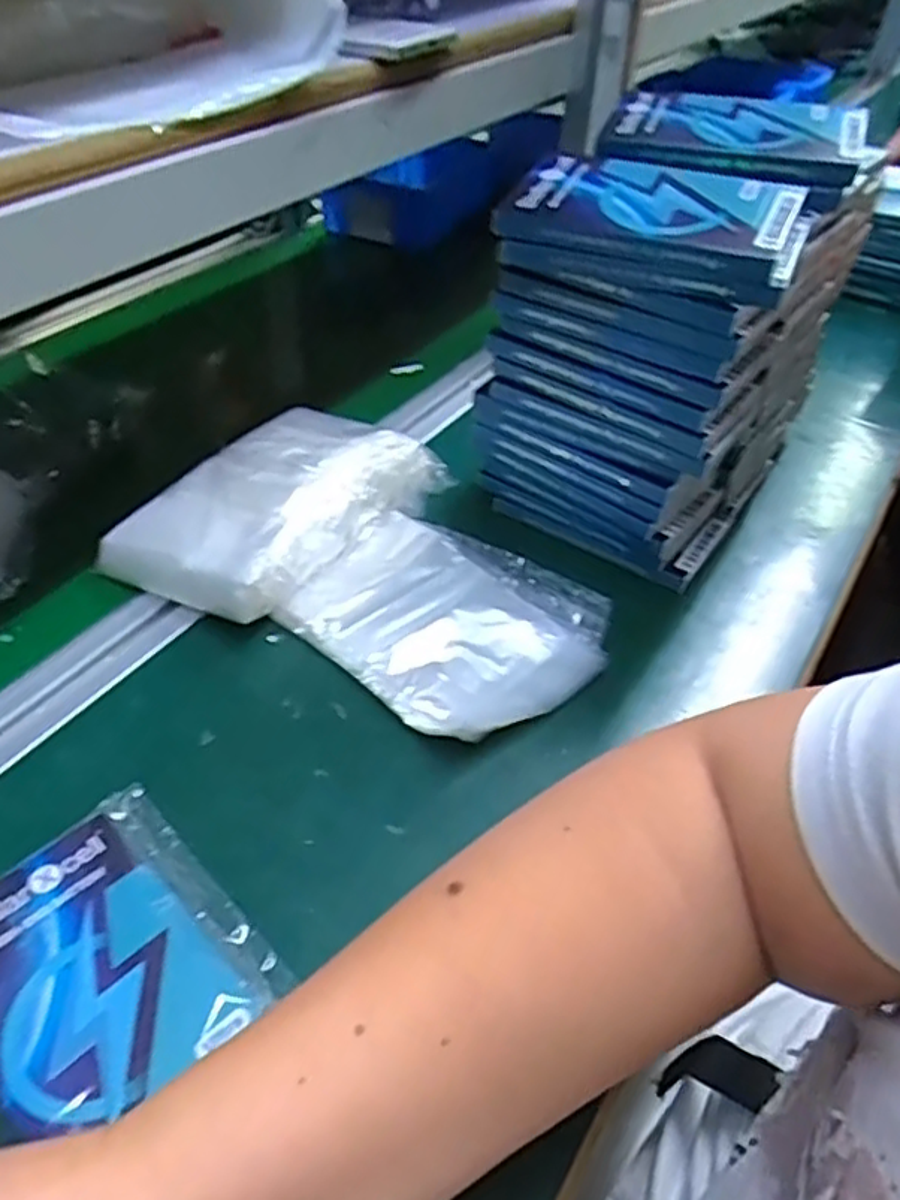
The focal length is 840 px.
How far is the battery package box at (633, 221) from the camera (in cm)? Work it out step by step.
Opposite edges: (499, 203), (801, 251)
Actual size ≈ 14.7 cm
Apparent size = sqrt((801 - 499)^2 + (251 - 203)^2) = 306 px
Depth = focal length * actual size / apparent size = 840 * 14.7 / 306 = 40.4 cm
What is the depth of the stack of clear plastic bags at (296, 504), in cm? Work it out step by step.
Opposite edges: (148, 593), (400, 433)
Actual size ≈ 18.2 cm
Apparent size = sqrt((400 - 148)^2 + (593 - 433)^2) = 299 px
Depth = focal length * actual size / apparent size = 840 * 18.2 / 299 = 51.1 cm
